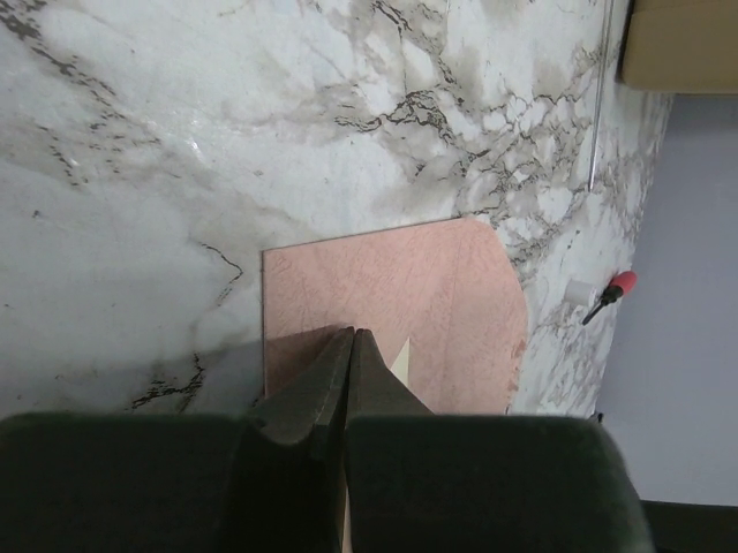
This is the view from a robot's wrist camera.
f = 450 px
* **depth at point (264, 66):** 10.6 centimetres.
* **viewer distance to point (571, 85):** 27.8 centimetres.
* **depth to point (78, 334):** 8.7 centimetres.
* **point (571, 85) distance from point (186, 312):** 27.3 centimetres.
